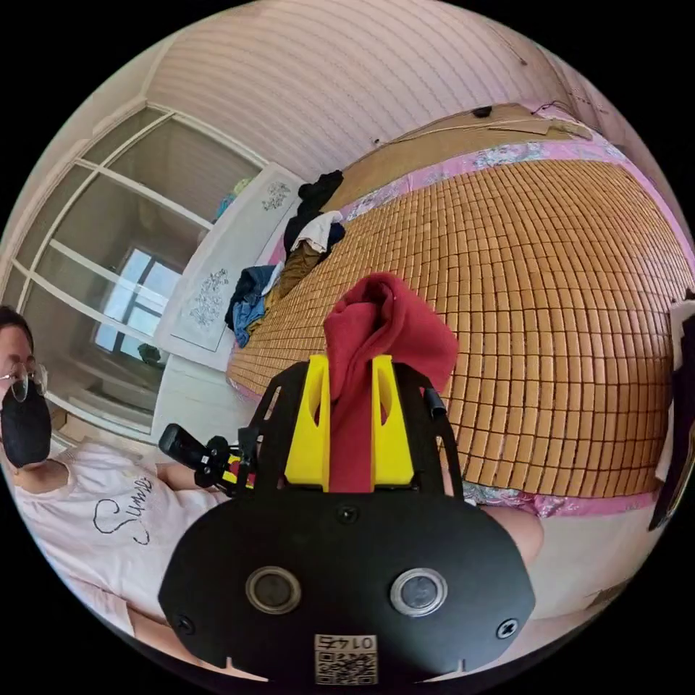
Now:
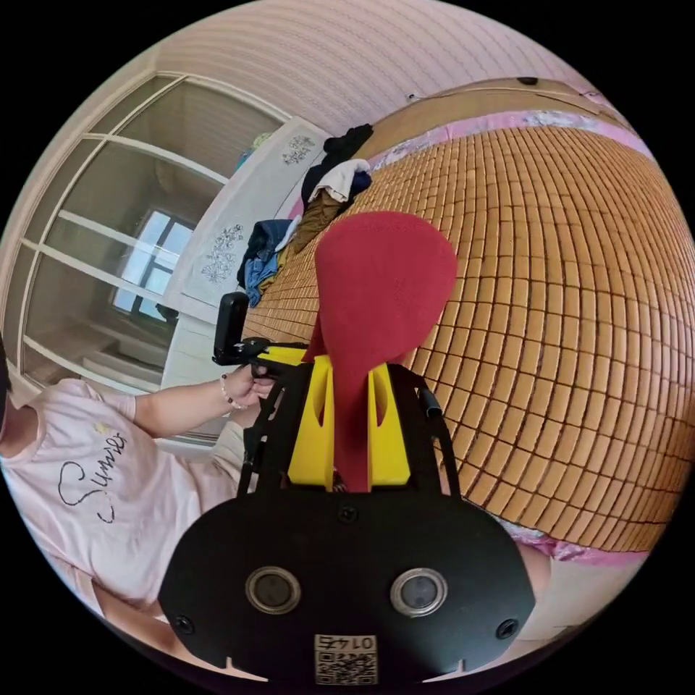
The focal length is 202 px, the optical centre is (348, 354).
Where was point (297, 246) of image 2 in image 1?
[282, 291]
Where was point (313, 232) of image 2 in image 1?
[297, 278]
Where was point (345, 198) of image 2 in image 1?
[324, 248]
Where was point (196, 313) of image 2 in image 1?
[186, 353]
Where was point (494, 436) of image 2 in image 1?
[457, 425]
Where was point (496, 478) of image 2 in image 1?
[465, 454]
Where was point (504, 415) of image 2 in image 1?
[461, 409]
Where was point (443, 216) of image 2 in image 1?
[406, 266]
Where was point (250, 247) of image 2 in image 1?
[237, 292]
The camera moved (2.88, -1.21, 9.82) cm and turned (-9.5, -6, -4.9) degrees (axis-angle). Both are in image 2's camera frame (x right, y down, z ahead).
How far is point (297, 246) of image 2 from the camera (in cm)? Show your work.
Match in image 1: (282, 291)
Lens distortion: too large to triangulate
Depth: about 78.1 cm
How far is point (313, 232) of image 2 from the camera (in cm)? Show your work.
Match in image 1: (297, 278)
Lens distortion: too large to triangulate
Depth: about 71.4 cm
